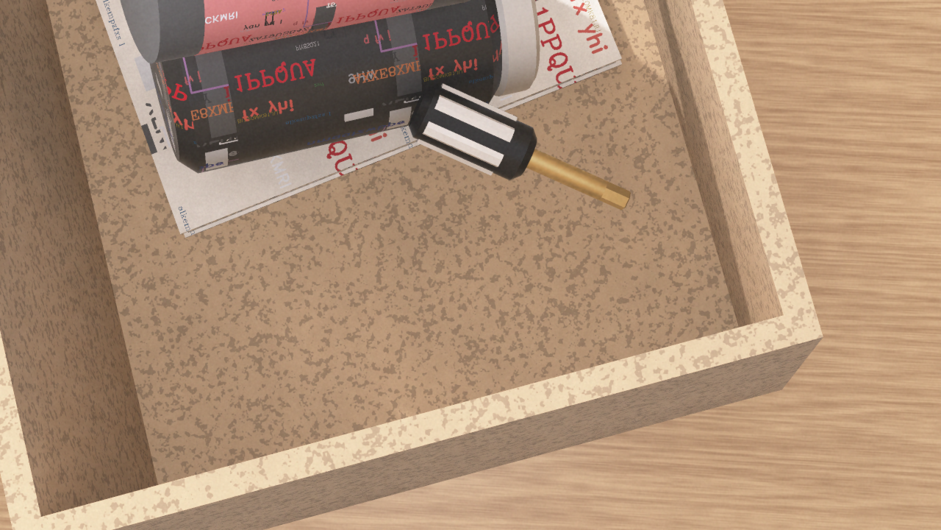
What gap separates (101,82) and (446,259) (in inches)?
6.44

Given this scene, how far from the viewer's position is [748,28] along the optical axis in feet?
2.569

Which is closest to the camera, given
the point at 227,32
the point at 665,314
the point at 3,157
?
the point at 227,32

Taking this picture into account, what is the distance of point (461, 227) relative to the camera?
2.549 feet

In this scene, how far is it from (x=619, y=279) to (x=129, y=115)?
0.703 ft

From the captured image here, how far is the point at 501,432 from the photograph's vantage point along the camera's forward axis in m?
0.622

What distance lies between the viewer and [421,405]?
30.19 inches

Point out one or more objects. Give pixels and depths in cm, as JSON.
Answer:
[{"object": "screwdriver", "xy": [496, 143], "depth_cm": 69.7}]

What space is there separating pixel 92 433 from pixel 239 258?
0.390 ft

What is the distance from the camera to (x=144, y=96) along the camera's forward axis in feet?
2.583

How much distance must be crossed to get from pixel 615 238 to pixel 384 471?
16.9 cm

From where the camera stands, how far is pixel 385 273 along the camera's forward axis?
2.548ft

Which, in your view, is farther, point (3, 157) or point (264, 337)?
point (264, 337)

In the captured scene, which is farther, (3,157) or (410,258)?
(410,258)

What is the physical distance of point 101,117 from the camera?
79.7cm

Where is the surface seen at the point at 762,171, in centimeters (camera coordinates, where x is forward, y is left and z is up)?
(60.1, -9.2, 2.9)

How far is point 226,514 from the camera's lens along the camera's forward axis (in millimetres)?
656

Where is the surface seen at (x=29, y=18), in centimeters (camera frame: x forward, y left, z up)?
(76.9, 17.7, 9.9)
